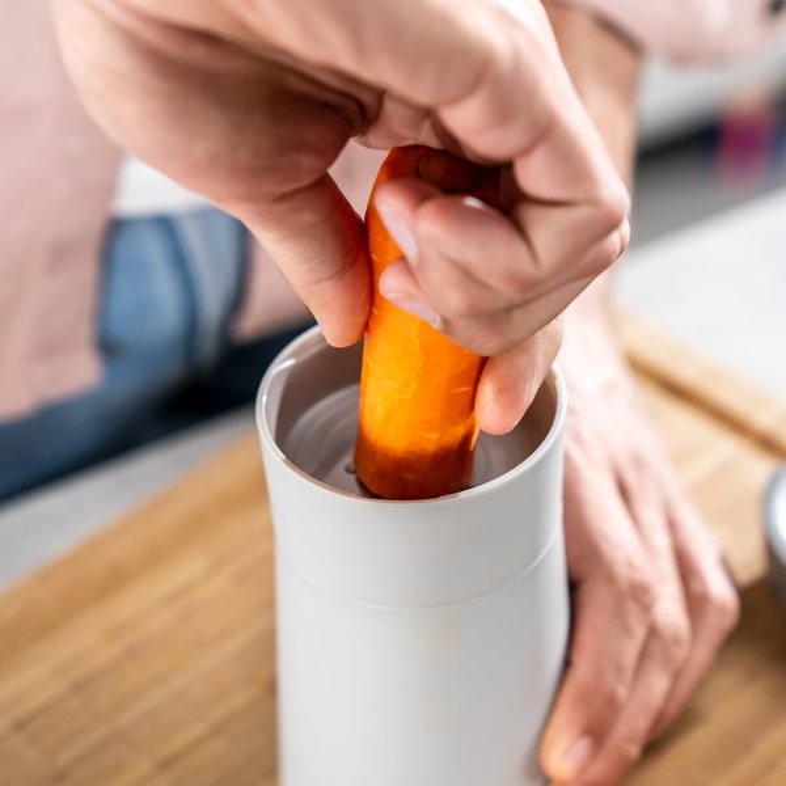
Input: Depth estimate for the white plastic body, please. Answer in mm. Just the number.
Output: 450
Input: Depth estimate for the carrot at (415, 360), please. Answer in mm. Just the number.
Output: 421
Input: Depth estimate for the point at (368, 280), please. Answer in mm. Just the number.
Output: 425
